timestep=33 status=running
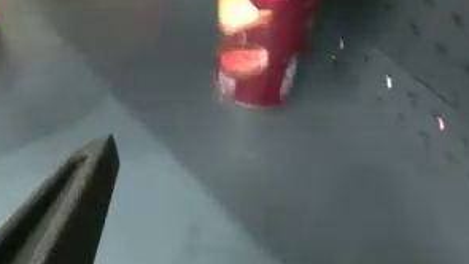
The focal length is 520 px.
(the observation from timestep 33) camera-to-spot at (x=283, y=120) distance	419mm
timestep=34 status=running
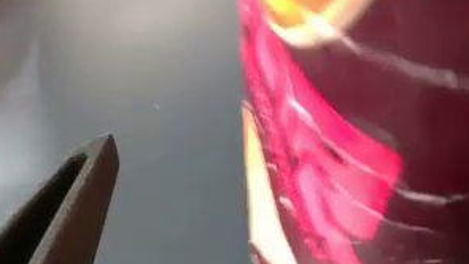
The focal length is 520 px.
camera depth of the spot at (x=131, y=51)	250mm
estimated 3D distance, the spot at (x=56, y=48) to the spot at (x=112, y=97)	43mm
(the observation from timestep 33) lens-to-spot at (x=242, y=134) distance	407mm
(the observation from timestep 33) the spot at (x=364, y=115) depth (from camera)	431mm
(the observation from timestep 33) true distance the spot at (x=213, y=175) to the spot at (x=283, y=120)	78mm
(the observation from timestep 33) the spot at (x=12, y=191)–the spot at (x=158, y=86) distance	135mm
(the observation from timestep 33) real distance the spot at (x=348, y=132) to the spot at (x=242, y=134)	88mm
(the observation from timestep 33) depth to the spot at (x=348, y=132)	418mm
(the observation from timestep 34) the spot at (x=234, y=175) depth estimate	209mm
